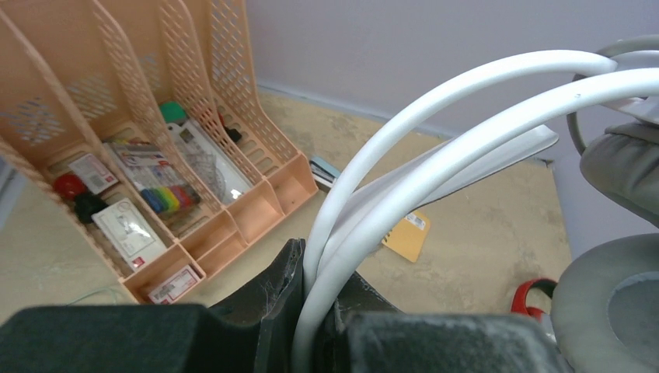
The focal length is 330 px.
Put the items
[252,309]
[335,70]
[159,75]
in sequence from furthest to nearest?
[335,70], [159,75], [252,309]

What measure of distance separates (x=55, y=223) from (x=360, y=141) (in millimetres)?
561

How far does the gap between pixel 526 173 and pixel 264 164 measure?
673mm

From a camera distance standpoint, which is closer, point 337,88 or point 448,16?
point 448,16

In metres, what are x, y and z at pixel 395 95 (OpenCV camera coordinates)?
(0.133, -0.206, 0.734)

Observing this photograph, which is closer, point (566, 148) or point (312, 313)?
point (312, 313)

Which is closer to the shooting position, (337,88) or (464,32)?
(464,32)

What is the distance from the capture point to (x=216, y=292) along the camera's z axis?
0.535m

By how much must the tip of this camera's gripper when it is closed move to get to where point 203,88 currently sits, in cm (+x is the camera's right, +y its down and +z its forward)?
(-18.9, -17.6, 35.2)

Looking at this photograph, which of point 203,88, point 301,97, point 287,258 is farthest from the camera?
point 301,97

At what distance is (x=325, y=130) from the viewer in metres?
0.723

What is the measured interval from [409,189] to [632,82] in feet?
0.184

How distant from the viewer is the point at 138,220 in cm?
50.2

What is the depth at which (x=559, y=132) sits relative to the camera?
81.6 centimetres

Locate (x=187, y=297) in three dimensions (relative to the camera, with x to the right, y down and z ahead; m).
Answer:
(-0.209, 0.153, 0.473)

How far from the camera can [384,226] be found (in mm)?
80

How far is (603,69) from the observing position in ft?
0.313

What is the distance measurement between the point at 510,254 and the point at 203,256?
64.1 cm

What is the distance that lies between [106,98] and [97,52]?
97mm

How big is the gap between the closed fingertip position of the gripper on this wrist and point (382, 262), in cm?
51.8

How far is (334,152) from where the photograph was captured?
707 millimetres

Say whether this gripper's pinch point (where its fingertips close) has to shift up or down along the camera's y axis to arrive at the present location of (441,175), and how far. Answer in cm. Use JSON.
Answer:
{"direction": "up", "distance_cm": 2.8}

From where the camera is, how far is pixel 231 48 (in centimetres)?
53.5

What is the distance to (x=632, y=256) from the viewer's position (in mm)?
166

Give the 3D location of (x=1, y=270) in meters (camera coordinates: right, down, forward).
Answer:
(-0.467, 0.113, 0.464)

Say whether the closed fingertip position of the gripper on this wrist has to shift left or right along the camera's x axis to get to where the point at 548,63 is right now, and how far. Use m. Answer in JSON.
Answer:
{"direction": "right", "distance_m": 0.071}
